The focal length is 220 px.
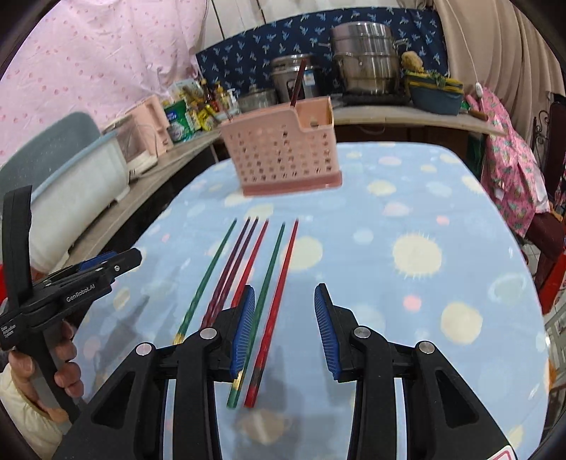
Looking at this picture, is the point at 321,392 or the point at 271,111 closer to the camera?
the point at 321,392

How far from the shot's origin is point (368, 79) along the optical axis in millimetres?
638

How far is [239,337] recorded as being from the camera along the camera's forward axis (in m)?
0.081

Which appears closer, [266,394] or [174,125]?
[266,394]

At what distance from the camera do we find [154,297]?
10.56 inches

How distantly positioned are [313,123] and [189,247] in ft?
0.982

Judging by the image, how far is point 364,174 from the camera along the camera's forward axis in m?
0.367

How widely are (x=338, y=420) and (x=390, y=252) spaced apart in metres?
0.183

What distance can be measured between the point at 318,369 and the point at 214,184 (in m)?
0.458

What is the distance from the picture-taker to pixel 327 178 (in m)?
0.353

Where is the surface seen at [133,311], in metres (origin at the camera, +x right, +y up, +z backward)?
(-0.223, -0.109, -0.255)

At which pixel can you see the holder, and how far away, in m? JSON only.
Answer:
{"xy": [283, 152], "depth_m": 0.333}

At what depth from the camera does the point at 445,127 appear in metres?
0.563

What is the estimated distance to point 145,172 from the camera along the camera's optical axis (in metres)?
0.590

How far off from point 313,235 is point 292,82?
838 mm

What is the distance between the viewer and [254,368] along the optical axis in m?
0.170

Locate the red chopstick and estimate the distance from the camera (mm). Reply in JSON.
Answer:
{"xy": [276, 301], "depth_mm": 221}

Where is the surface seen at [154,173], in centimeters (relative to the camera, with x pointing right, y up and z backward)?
(-37.5, 18.3, -53.2)
